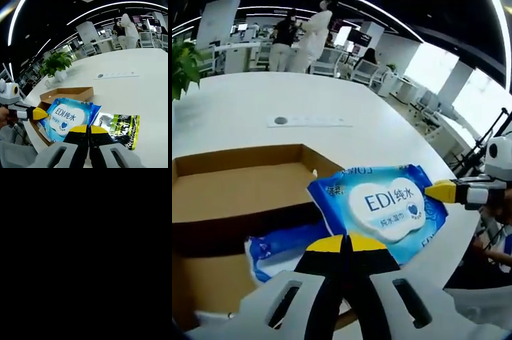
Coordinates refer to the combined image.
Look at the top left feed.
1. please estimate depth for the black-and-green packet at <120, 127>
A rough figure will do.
Maybe 7 inches.
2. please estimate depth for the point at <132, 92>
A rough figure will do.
Maybe 11 inches.
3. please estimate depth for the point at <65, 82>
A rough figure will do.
Maybe 27 inches.
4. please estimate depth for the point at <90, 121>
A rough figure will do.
Maybe 4 inches.
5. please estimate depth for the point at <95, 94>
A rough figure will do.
Maybe 15 inches.
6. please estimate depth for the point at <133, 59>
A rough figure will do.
Maybe 19 inches.
